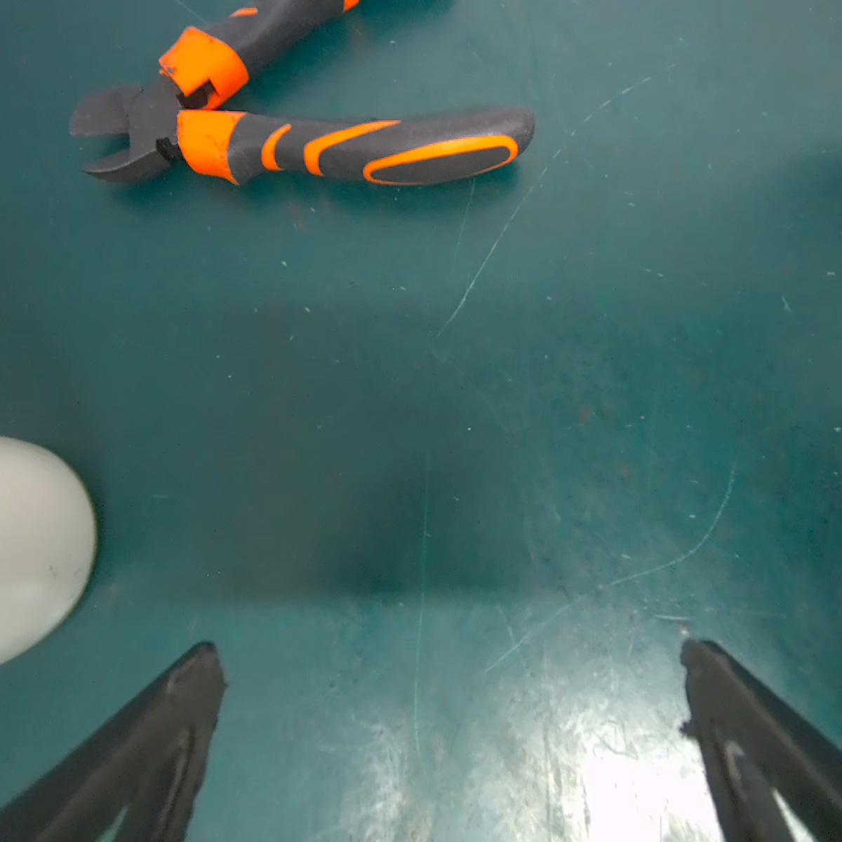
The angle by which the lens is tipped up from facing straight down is 8°.
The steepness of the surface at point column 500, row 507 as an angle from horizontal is 0°.
